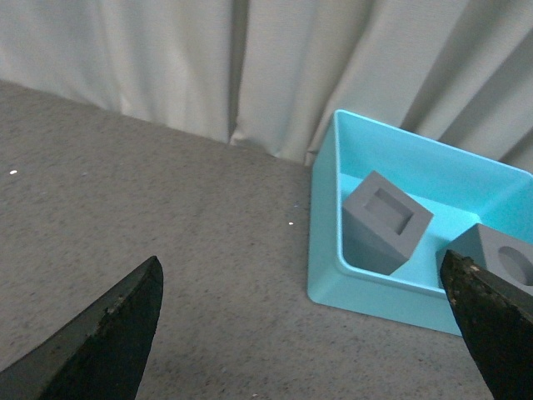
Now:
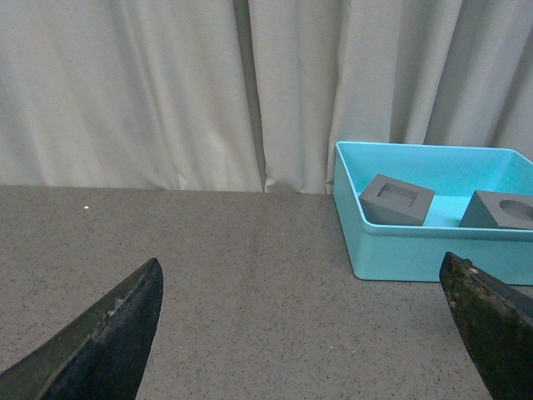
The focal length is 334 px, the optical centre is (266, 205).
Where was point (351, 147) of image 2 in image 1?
[352, 121]
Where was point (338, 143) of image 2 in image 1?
[338, 112]
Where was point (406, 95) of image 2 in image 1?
[444, 74]
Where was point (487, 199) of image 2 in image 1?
[487, 238]
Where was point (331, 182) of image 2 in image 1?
[314, 153]
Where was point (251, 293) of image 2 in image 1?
[175, 297]
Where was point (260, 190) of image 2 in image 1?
[224, 140]
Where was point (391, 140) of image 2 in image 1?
[402, 124]
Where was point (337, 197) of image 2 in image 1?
[315, 177]
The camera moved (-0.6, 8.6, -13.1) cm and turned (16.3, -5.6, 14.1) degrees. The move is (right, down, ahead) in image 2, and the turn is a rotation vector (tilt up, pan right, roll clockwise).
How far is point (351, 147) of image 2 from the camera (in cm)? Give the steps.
Match in image 1: (352, 121)
Lens distortion: small
Corrected for the turn = (352, 121) rotated by (-16.3, 5.6, -14.1) degrees = (372, 194)
Parallax in y = 194 - 147 = 47 px
Pixels from centre = 194 - 205 = -11 px
Depth = (focal length * move down - pixels from centre * move ahead) / parallax = (334 * 8.6 - (-11) * (-13.1)) / 47 = (2872.4 - 144.1) / 47 = 2728.3 / 47 = 58.0 cm
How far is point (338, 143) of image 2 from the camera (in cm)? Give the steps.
Match in image 1: (338, 112)
Lens distortion: small
Corrected for the turn = (338, 112) rotated by (-16.3, 5.6, -14.1) degrees = (356, 189)
Parallax in y = 189 - 143 = 46 px
Pixels from centre = 189 - 205 = -16 px
Depth = (focal length * move down - pixels from centre * move ahead) / parallax = (334 * 8.6 - (-16) * (-13.1)) / 46 = (2872.4 - 209.6) / 46 = 2662.8 / 46 = 57.9 cm
